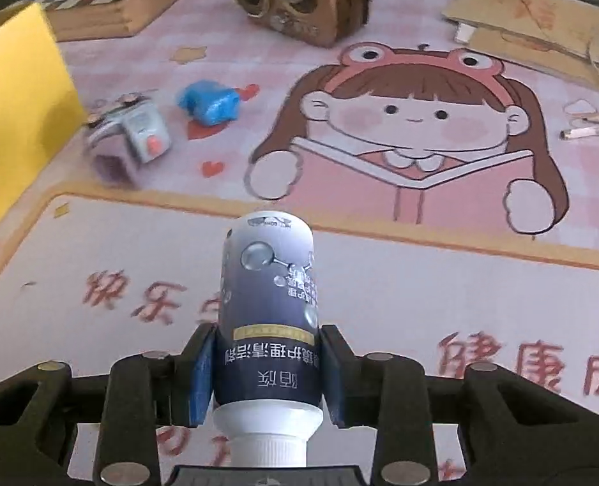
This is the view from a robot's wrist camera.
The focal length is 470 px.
Q1. How far away does the spot at <275, 93> sit from the point where this was shot, in centimeters? Roughly is fine. Answer in JSON.
A1. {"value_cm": 36}

Q2. Which is the closer of the two, the spot at <568, 129> or the spot at <490, 70>? Answer in JSON.
A2. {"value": "spot at <568, 129>"}

Q3. Need the closer of the spot at <443, 149> and the spot at <380, 316> to the camera. Answer in JSON.
A3. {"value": "spot at <380, 316>"}

Q4. Would you say the spot at <461, 104> lies more than 80cm from where the camera is? Answer in JSON.
A4. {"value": false}

Q5. distance from camera to the spot at <250, 398>, in centimeters? Roughly is fine. Answer in JSON.
A5. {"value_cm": 11}

